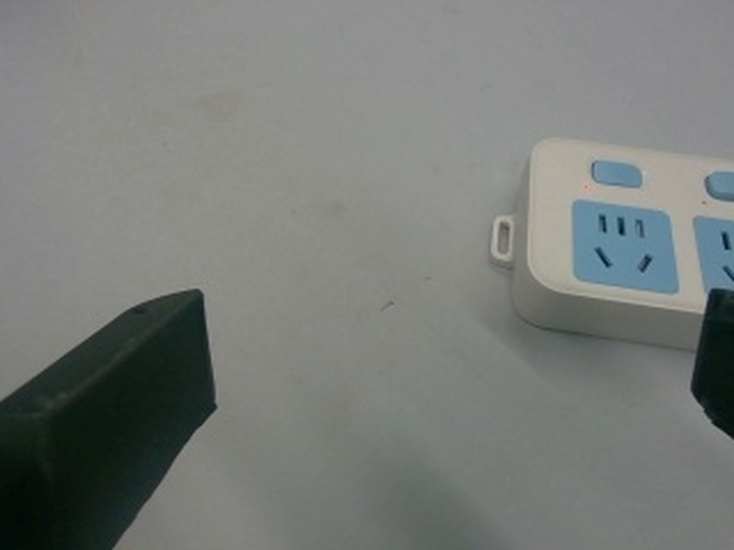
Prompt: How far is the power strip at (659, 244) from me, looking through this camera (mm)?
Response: 161mm

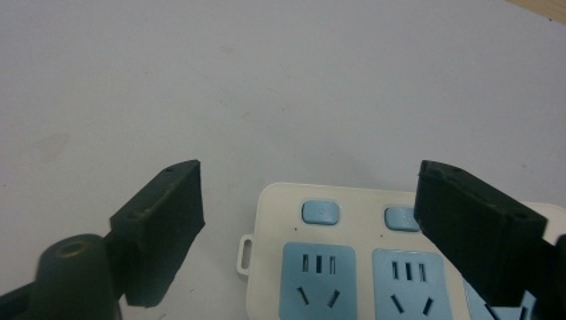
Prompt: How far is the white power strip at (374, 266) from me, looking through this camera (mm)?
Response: 134mm

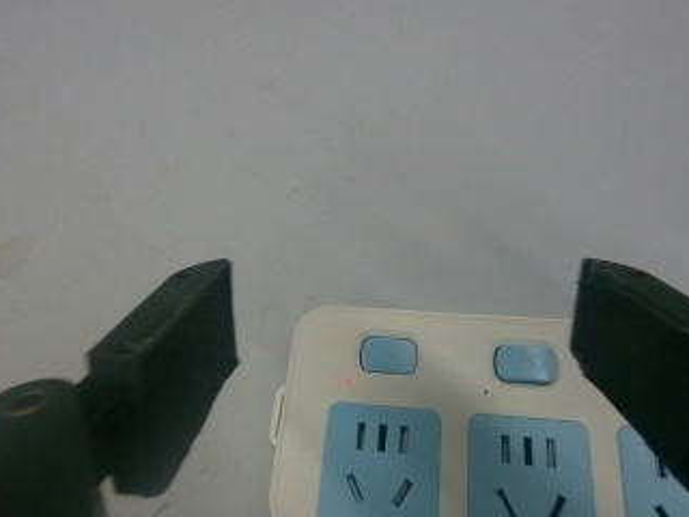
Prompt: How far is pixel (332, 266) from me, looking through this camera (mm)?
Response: 196mm

